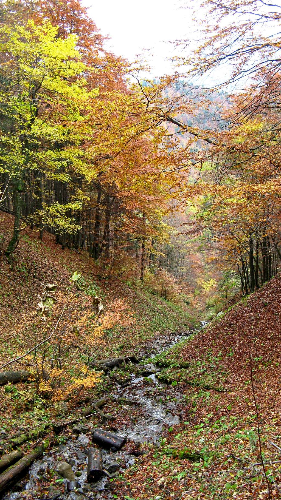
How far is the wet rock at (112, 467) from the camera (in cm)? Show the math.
Edge pixels: (103, 465), (120, 465)
Actual size ≈ 32.9 cm
Apparent size = 120 − 103 = 17 px
Focal length ≈ 260 px
Distance = focal length × actual size ÷ apparent size = 260 × 32.9 ÷ 17 = 503.2 cm
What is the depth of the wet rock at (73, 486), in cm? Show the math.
Edge pixels: (66, 485), (80, 485)
Actual size ≈ 25.4 cm
Apparent size = 80 − 66 = 14 px
Distance = focal length × actual size ÷ apparent size = 260 × 25.4 ÷ 14 = 471.7 cm
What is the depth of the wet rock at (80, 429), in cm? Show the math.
Edge pixels: (72, 430), (88, 428)
Actual size ≈ 39.1 cm
Apparent size = √((88 − 72)² + (430 − 428)²) = 16 px
Distance = focal length × actual size ÷ apparent size = 260 × 39.1 ÷ 16 = 635.4 cm
